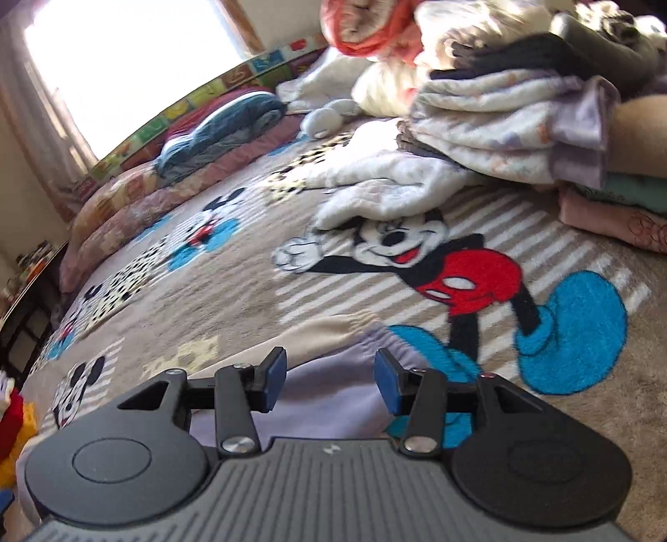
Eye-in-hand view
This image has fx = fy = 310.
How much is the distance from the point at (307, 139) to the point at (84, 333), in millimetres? 850 mm
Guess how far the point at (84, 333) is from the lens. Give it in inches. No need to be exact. 23 in
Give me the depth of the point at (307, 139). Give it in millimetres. 906 mm
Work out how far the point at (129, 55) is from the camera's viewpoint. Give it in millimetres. 1085 mm
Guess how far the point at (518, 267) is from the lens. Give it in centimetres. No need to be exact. 23 cm
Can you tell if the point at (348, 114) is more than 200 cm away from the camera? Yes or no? No
